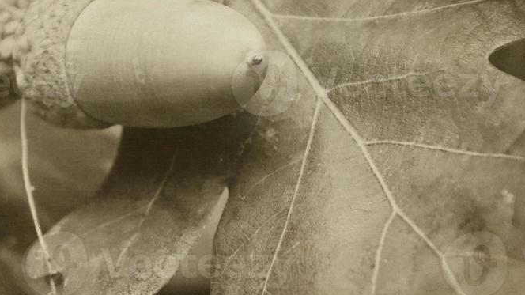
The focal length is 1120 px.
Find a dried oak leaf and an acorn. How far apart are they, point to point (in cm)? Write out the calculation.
Dried oak leaf: pixel (346, 129), depth ≈ 13.0 cm
Acorn: pixel (136, 58), depth ≈ 12.3 cm
Difference in the image plane ≈ 2.6 cm
Depth difference = 13.0 - 12.3 = 0.7 cm
Total distance = sqrt(difference in the image plane^2 + depth difference^2) = sqrt(2.6^2 + 0.7^2) = 2.7 cm
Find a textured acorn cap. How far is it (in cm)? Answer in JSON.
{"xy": [51, 51], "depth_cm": 12.7}
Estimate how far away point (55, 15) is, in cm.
12.8
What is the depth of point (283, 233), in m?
0.130
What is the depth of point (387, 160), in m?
0.129
